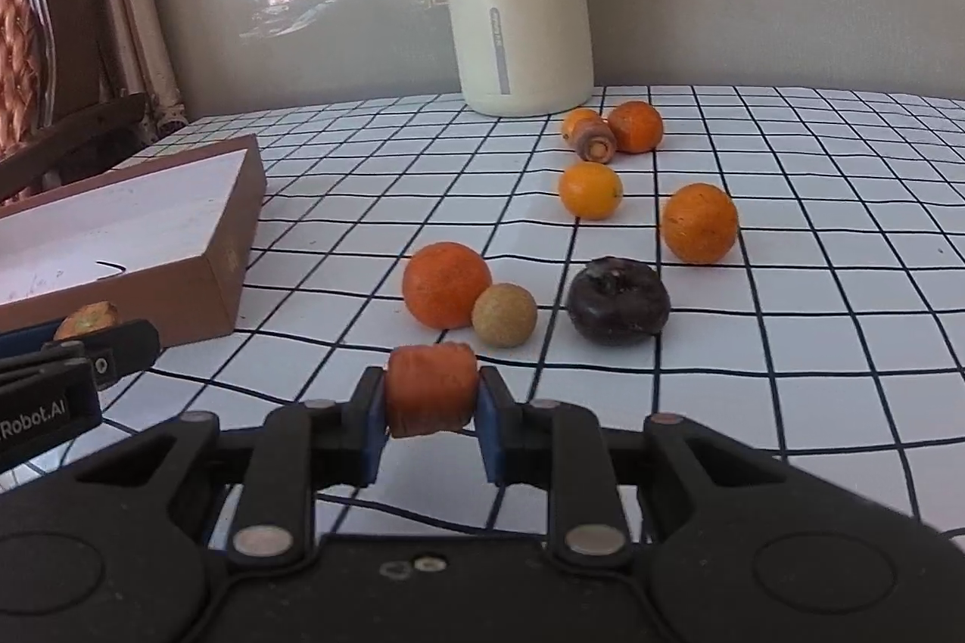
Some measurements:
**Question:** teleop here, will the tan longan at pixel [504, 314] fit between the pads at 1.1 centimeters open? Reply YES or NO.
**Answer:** NO

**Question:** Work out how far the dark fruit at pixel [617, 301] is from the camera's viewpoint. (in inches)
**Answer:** It's 8.5 inches away.

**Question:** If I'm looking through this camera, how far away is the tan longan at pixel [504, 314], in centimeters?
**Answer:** I'd say 22.6 centimeters.

